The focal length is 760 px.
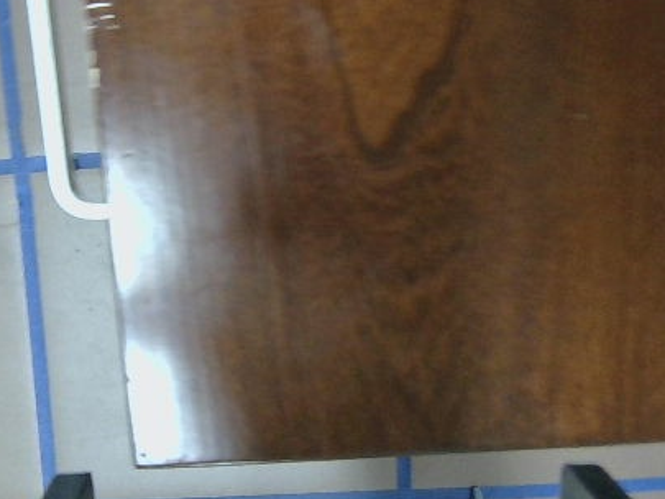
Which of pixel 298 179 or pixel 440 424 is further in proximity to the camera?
pixel 440 424

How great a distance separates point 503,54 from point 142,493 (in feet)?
1.276

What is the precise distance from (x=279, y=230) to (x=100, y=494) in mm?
318

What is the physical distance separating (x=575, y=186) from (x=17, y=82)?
0.345 meters

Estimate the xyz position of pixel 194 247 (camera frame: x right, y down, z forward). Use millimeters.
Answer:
(-54, -1, 293)

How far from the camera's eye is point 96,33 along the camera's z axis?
0.922 feet

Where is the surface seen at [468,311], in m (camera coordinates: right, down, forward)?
(0.052, 0.024, 0.302)

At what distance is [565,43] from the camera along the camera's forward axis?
282 mm

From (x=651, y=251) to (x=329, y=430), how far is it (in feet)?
0.469

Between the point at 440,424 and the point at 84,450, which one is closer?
the point at 440,424

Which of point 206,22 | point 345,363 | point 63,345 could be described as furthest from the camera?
point 63,345

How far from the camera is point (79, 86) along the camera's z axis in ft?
1.530

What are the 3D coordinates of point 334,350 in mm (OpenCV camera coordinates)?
(0, 40, 303)

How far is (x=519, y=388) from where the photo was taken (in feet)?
1.022

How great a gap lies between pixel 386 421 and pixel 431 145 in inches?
4.38

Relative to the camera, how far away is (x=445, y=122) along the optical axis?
0.286 meters

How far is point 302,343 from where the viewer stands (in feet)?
0.990

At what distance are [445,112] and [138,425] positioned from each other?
0.568ft

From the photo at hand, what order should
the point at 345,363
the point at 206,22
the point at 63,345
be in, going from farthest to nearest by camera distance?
1. the point at 63,345
2. the point at 345,363
3. the point at 206,22

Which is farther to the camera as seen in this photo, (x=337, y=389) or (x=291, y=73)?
(x=337, y=389)

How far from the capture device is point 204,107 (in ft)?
0.931

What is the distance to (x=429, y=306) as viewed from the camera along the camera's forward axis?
30.1 cm

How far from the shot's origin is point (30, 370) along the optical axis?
49.9cm
